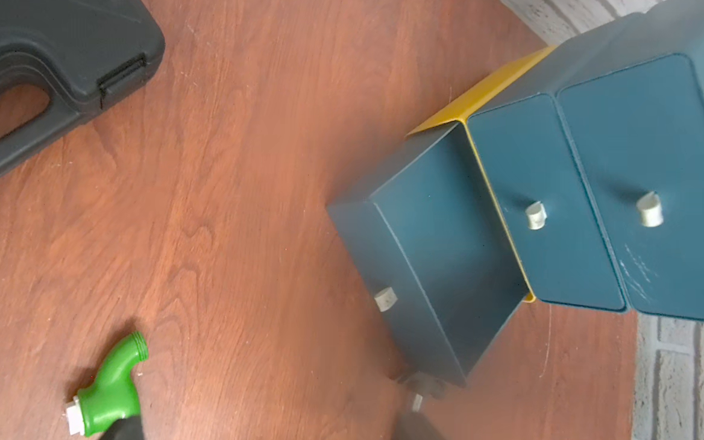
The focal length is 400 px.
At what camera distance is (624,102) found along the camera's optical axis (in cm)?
30.5

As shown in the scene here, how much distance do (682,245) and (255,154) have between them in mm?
310

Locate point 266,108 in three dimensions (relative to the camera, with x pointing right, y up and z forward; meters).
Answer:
(-0.077, 0.092, 0.344)

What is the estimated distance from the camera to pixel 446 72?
0.49 meters

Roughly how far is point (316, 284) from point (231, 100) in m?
0.17

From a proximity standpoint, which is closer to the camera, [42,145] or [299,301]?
[42,145]

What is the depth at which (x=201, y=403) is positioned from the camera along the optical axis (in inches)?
11.84

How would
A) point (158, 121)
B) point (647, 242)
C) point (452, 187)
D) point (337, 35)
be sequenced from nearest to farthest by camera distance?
1. point (158, 121)
2. point (647, 242)
3. point (337, 35)
4. point (452, 187)

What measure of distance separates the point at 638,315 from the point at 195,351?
70.9 cm

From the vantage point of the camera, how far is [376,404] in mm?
408

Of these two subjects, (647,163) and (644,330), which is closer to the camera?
(647,163)

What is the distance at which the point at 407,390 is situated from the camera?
1.422 feet

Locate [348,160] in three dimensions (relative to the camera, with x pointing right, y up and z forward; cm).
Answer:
(-0.7, 5.5, 39.9)

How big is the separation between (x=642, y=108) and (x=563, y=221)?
10.0cm

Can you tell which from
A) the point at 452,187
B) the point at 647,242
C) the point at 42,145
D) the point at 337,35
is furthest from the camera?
the point at 452,187

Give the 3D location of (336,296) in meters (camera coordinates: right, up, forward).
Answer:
(-0.018, -0.066, 0.384)

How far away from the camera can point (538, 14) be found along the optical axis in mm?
633

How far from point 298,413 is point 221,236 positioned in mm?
158

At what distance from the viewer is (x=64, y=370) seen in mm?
242

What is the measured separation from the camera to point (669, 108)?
0.29 meters

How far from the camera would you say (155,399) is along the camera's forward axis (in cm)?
28.0

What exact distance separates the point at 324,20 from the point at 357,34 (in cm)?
4.0
